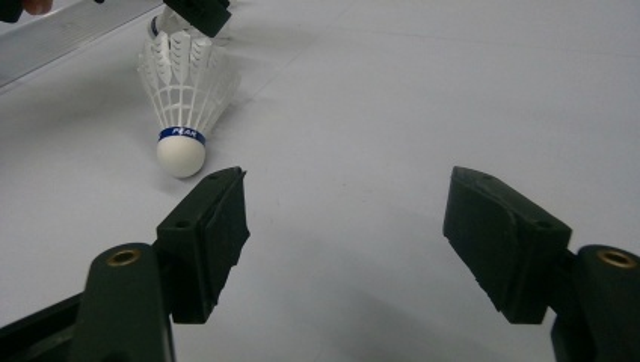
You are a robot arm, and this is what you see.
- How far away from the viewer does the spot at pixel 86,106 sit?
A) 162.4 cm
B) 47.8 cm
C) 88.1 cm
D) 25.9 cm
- D
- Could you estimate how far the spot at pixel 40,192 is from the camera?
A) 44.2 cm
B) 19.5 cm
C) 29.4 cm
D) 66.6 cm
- B
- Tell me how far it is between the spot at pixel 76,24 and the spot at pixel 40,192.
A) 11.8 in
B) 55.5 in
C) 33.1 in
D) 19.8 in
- A
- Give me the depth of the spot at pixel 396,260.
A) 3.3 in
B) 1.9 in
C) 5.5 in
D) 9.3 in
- C
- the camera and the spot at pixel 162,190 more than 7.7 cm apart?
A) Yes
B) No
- A
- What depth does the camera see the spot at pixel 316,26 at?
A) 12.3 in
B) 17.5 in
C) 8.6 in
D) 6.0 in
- A
